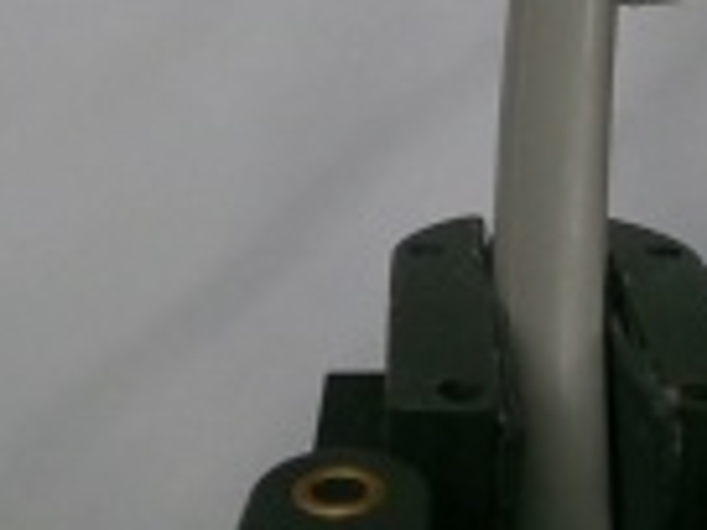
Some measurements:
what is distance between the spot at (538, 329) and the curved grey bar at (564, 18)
approx. 0.027m
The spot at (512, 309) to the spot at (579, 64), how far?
approx. 0.021m
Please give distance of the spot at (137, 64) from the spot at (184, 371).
approx. 0.087m
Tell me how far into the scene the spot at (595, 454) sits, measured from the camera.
approx. 0.086m
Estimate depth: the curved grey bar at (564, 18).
approx. 0.095m
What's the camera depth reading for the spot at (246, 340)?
approx. 0.242m
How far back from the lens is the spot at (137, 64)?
approx. 0.285m
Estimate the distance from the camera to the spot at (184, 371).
approx. 0.241m
